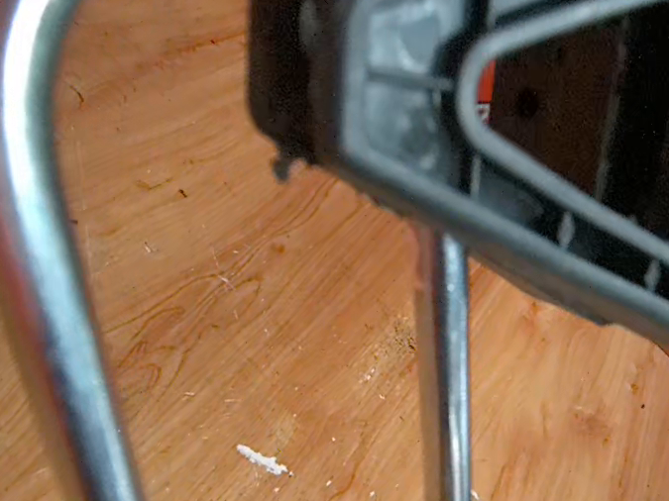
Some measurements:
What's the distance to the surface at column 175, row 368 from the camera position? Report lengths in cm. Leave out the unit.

36.2

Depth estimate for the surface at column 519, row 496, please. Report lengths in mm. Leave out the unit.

422

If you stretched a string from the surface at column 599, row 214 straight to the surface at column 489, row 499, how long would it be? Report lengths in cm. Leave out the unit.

37.5

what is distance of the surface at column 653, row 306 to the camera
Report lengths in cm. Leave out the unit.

7.9

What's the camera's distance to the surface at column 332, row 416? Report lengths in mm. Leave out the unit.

389

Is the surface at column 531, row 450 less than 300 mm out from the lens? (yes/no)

No

